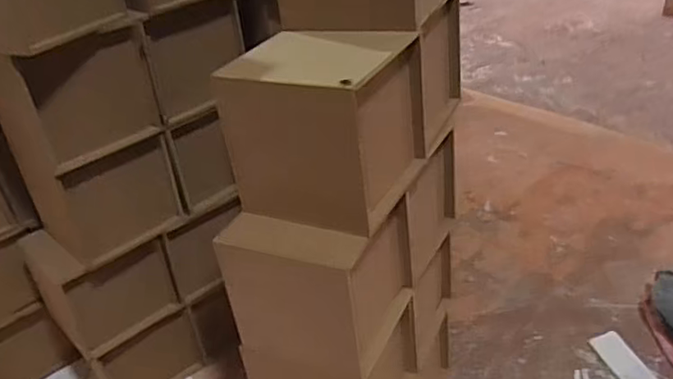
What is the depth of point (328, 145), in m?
0.379
